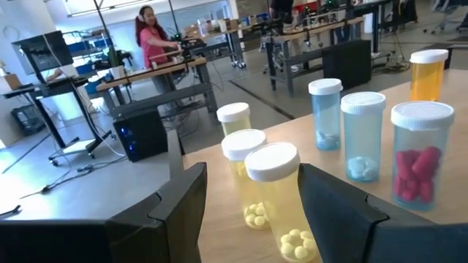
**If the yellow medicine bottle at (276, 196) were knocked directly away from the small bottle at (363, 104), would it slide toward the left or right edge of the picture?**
left

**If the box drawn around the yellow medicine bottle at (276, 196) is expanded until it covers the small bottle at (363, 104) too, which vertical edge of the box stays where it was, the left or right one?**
left

